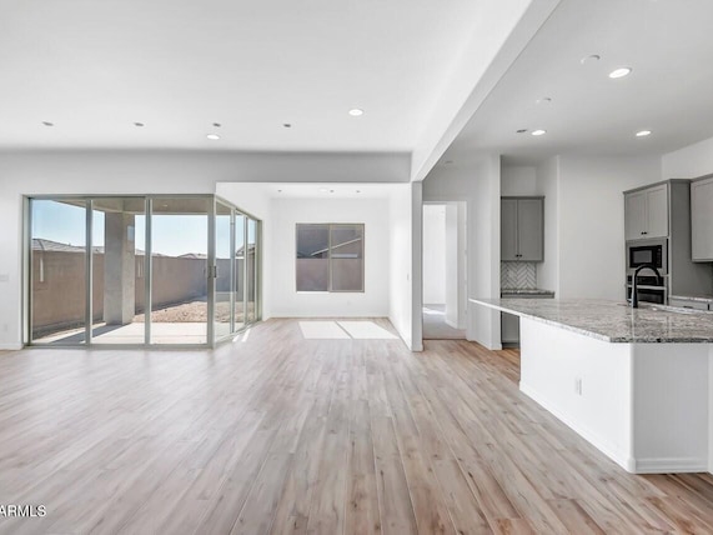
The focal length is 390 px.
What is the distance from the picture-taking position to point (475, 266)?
606 cm

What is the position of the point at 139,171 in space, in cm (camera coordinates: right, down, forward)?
(-300, -132, 541)

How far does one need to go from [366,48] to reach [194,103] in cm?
190

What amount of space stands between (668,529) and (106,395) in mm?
4102

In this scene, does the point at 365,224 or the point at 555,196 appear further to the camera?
the point at 365,224

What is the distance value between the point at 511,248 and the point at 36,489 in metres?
5.65

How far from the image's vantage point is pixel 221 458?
241 centimetres

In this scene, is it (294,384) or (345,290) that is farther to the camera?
(345,290)

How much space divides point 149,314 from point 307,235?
13.9ft

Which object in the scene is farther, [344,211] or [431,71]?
[344,211]

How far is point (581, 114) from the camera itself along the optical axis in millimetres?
3941

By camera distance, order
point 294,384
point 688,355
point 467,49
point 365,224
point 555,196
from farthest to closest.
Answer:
point 365,224, point 555,196, point 294,384, point 467,49, point 688,355

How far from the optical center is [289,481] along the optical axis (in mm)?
2155

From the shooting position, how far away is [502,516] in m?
1.84

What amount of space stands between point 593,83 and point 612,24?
853 millimetres

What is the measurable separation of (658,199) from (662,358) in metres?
3.52

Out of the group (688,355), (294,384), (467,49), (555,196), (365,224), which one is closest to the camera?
(688,355)

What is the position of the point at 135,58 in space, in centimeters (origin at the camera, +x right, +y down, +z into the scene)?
(-168, -159, 297)

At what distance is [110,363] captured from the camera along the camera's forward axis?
4760mm

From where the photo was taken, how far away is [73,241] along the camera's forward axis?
5.55 meters

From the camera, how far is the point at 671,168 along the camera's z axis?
17.2 feet

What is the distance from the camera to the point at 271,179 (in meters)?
5.37

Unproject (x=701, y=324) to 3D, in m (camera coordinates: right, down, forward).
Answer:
(1.92, 0.32, 2.18)
